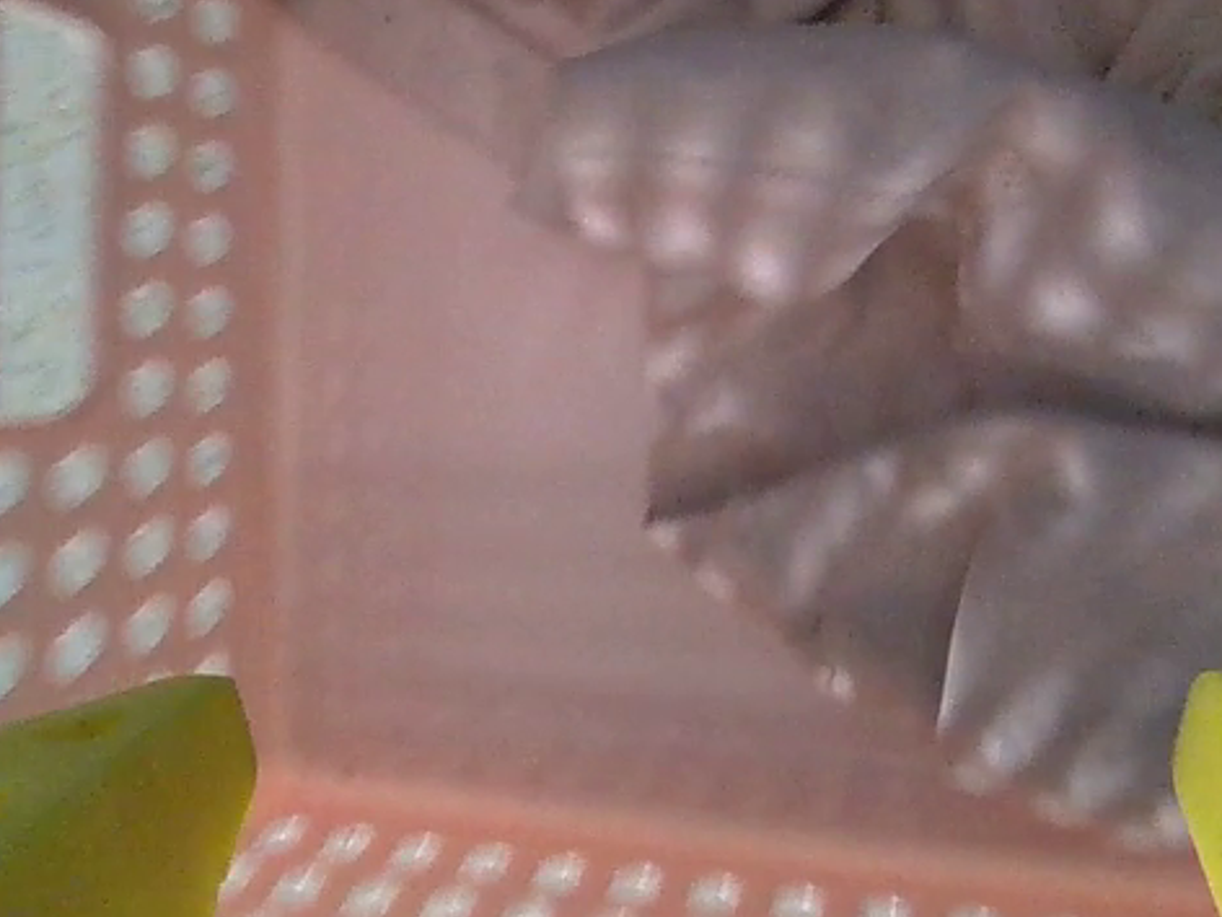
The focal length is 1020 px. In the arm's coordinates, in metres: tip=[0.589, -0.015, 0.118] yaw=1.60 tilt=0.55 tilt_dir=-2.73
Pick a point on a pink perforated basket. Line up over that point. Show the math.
Pink perforated basket: pixel (239, 395)
Spot straight below the gripper: (813, 573)
Gap right in the picture ≈ -0.122 m
Gap up in the picture ≈ 0.031 m
Picture right, in the arm's axes = (cos(yaw), sin(yaw)) = (cos(1.60), sin(1.60)) = (-0.029, 1.000)
Picture up, in the arm's axes = (-sin(yaw), cos(yaw)) = (-1.000, -0.029)
Move = gap right · picture right + gap up · picture up = -0.122 · (-0.029, 1.000) + 0.031 · (-1.000, -0.029) = (-0.027, -0.123) m
Target = tip + move = (0.589, -0.015) + (-0.027, -0.123) = (0.562, -0.138) m
Length of the move = √((-0.027)² + (-0.123)²) = 0.126 m
Lined up already (within 0.02 m)? 0.126 ≥ 0.02, so no
